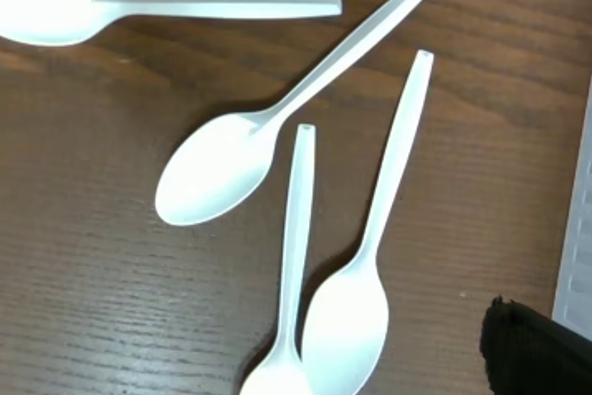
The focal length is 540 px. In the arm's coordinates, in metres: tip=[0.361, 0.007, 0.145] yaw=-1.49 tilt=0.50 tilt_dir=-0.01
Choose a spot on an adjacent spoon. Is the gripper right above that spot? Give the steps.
Adjacent spoon: pixel (346, 324)
Spot straight below the gripper: (208, 229)
Gap right in the image ≈ 0.064 m
Gap up in the image ≈ -0.042 m
Image right, in the arm's axes = (cos(yaw), sin(yaw)) = (cos(-1.49), sin(-1.49)) = (0.081, -0.997)
Image up, in the arm's axes = (-sin(yaw), cos(yaw)) = (0.997, 0.081)
Move = gap right * image right + gap up * image up = 0.064 * (0.081, -0.997) + (-0.042) * (0.997, 0.081) = (-0.037, -0.067) m
Target = tip + move = (0.361, 0.007) + (-0.037, -0.067) = (0.324, -0.060) m
Length of the move = sqrt((-0.037)^2 + (-0.067)^2) = 0.077 m
Lined up (within 0.02 m)? 0.077 >= 0.02, so no
